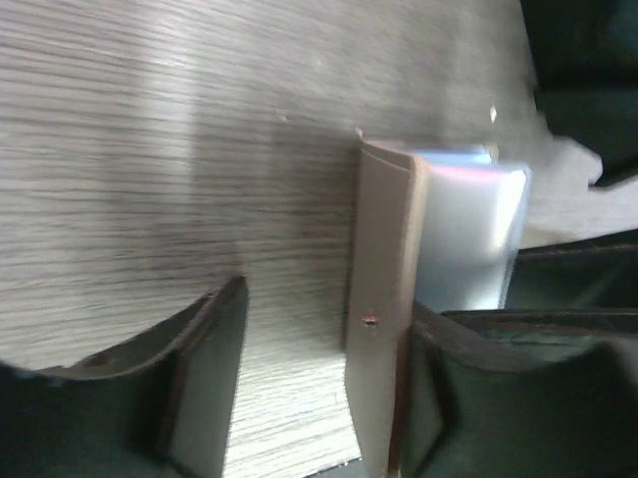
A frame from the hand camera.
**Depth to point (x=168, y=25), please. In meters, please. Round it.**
0.12

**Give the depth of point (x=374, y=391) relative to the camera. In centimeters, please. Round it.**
12

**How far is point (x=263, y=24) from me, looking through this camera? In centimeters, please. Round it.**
13

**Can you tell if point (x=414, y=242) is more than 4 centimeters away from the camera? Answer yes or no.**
Yes

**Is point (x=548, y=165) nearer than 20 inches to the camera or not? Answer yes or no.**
Yes

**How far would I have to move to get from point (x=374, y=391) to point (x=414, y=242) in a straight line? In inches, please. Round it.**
2

